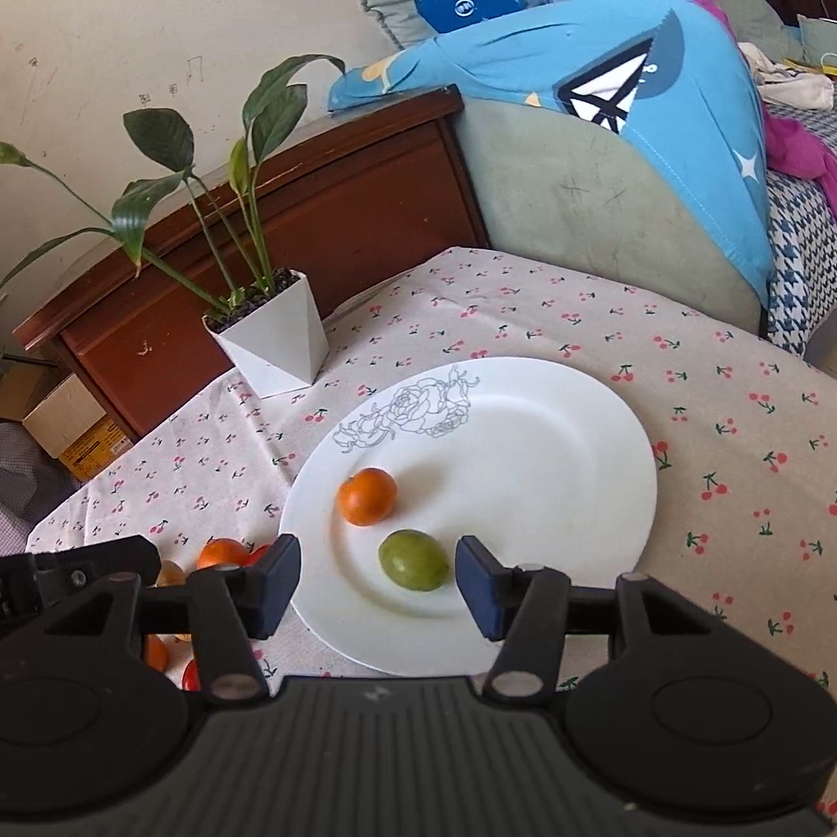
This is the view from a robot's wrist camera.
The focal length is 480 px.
Question: Moving straight from the camera at a steady speed, which of the potted plant at pixel <265, 324> or the green fruit at pixel <412, 556> would be reached sooner?
Answer: the green fruit

Question: If the green fruit at pixel <412, 556> is tapped gently on its left side as the camera sees it, so it shifts a bit, are the potted plant at pixel <265, 324> and the green fruit at pixel <412, 556> closer together or further apart afterwards?
Answer: further apart

Question: Should a gripper that must stay clear of the leafy plant at pixel <129, 213> avoid moving right from the orange at pixel <366, 498>, as seen by the camera?
Answer: no

